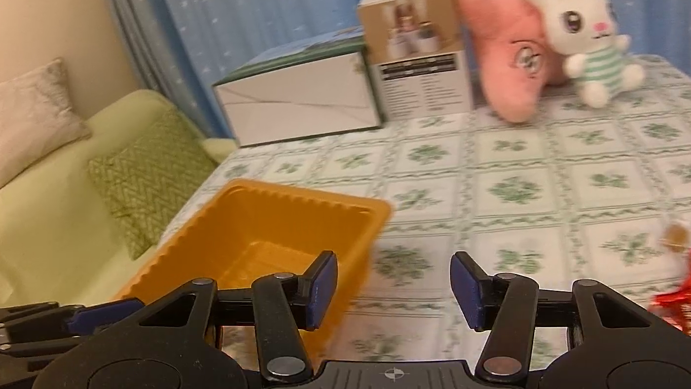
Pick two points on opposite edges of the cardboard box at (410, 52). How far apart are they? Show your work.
Physical size ≈ 13.7 cm
Endpoints: (368, 60), (463, 43)
Size in pixels = √((463 - 368)² + (60 - 43)²) = 97 px
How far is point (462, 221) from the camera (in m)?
0.34
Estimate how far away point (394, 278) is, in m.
0.31
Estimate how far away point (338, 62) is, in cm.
50.2
